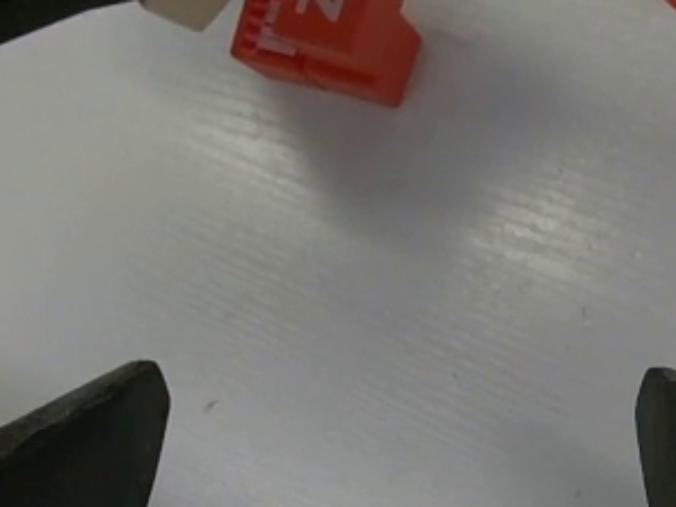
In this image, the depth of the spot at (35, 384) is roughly 39.0 cm.
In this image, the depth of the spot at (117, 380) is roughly 13.8 cm.
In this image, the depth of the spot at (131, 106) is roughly 38.4 cm.
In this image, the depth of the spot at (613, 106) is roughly 31.1 cm.
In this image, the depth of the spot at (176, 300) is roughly 36.9 cm.
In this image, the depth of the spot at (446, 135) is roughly 33.3 cm.
